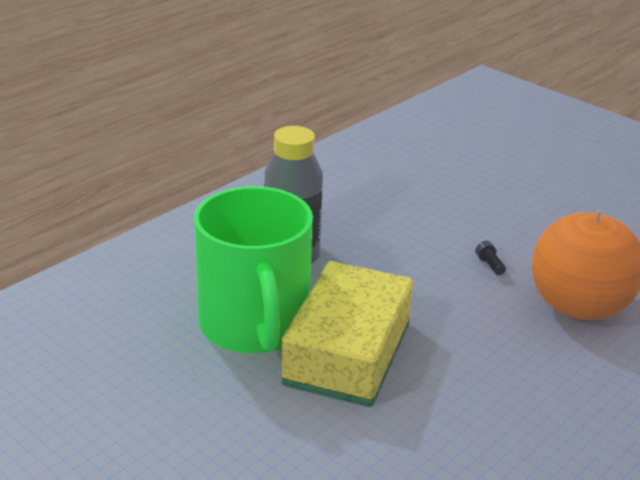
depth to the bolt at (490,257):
32.0 inches
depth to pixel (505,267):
31.6 inches
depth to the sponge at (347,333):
26.7 inches
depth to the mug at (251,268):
26.9 inches
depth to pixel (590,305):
28.7 inches
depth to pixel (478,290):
31.2 inches
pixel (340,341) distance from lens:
26.4 inches
